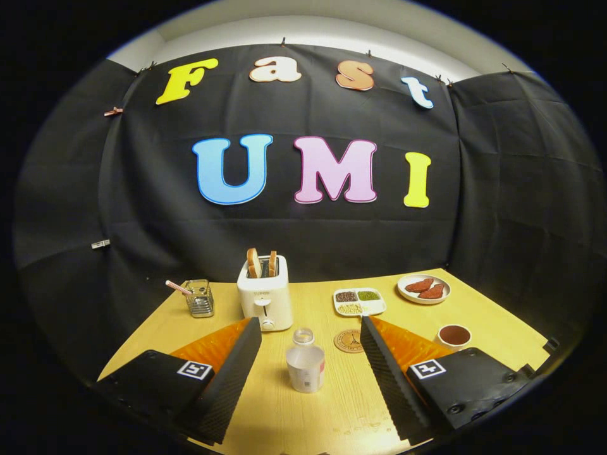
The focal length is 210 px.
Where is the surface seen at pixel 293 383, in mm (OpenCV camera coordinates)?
(-22, 307, 256)

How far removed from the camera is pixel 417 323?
0.433 metres

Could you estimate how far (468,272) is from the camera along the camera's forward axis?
2.832 feet

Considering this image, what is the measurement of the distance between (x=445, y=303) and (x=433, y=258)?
509 millimetres

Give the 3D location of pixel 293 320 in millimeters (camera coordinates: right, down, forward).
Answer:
(-31, 284, 504)

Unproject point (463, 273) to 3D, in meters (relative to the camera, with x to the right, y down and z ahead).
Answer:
(0.909, 0.291, 0.896)

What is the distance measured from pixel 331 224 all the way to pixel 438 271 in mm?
531

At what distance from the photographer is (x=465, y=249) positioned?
89.7cm

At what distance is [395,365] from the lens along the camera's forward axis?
71 millimetres

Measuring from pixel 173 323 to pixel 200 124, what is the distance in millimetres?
815

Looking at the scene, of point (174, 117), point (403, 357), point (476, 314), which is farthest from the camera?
point (174, 117)

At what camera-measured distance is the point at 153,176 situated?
25.65 inches

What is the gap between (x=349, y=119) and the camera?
74.9 centimetres

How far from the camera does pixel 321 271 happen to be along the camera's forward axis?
83.7 centimetres

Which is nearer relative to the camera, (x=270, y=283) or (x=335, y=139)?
(x=270, y=283)

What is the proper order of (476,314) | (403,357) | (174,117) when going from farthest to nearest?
(174,117), (476,314), (403,357)

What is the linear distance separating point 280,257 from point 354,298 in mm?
265

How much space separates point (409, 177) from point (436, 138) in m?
0.353

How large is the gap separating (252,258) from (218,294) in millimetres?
290

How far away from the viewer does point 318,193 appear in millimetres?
778

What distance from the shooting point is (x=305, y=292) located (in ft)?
2.154

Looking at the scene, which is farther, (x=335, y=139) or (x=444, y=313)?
(x=335, y=139)

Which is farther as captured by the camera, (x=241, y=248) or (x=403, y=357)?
(x=241, y=248)
